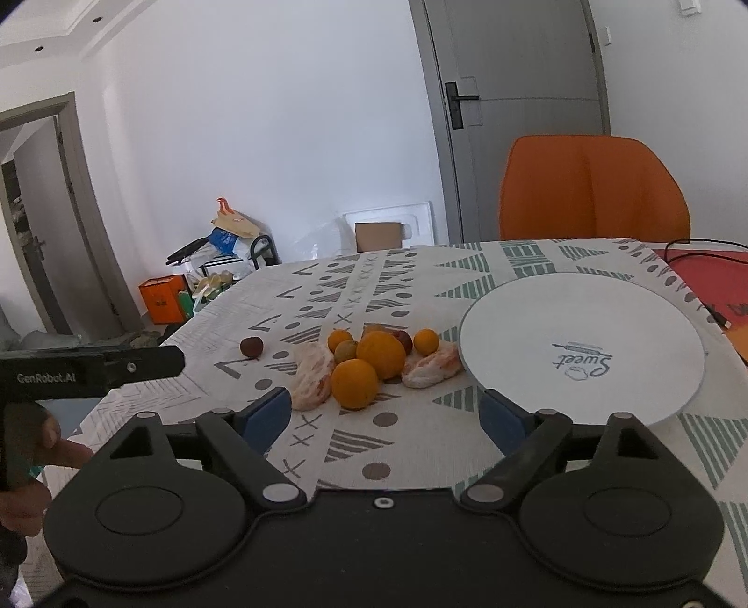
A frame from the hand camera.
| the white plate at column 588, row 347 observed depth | 264 millimetres. |
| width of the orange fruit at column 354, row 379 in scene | 36 millimetres. |
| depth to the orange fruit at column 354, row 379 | 258 millimetres. |
